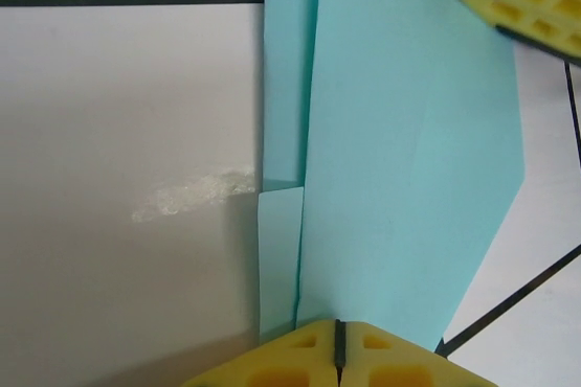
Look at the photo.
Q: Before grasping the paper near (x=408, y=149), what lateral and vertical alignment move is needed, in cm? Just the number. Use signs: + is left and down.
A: (-1.9, -3.3)
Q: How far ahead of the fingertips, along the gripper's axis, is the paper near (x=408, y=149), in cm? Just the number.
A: 3.8
